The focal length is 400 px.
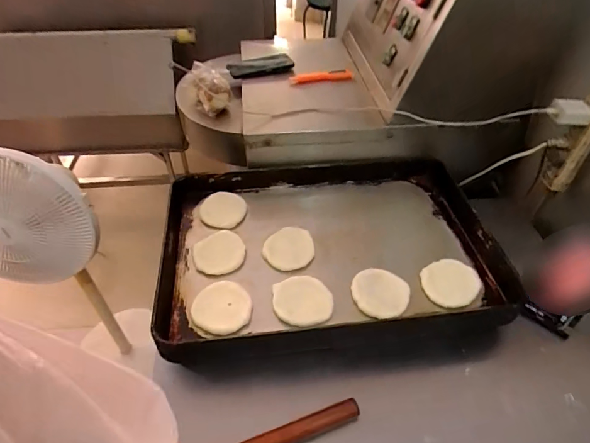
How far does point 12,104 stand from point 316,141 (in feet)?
3.830

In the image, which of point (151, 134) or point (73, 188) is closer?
point (73, 188)

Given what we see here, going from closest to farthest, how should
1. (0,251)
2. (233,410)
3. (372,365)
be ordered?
(233,410), (372,365), (0,251)

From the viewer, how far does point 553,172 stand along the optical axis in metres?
0.785

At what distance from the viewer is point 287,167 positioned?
34.58 inches

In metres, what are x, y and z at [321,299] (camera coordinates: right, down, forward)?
(0.046, 0.135, 0.684)

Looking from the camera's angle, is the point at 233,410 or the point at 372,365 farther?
the point at 372,365

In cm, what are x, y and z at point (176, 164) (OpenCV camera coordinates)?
(-46.8, -22.5, 156.9)

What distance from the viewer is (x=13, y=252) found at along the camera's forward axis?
2.824 feet

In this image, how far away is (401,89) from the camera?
0.831 meters

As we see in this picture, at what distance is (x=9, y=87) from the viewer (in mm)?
1343

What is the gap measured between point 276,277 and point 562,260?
0.478 m

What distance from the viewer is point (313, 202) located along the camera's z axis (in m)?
0.908

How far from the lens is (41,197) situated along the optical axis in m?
0.813

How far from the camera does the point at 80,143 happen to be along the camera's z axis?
140.1 centimetres

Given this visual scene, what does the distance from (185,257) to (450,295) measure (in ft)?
1.589

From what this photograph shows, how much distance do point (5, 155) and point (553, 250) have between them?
1037 mm

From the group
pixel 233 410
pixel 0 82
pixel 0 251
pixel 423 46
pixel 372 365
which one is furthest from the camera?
pixel 0 82

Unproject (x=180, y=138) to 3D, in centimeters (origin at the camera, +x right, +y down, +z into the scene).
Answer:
(-39.8, -29.1, 138.6)

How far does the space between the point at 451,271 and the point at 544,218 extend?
32.3 cm

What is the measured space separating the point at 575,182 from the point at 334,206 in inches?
19.50

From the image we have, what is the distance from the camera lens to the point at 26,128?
1.368 meters

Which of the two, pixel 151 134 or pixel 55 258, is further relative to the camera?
pixel 151 134
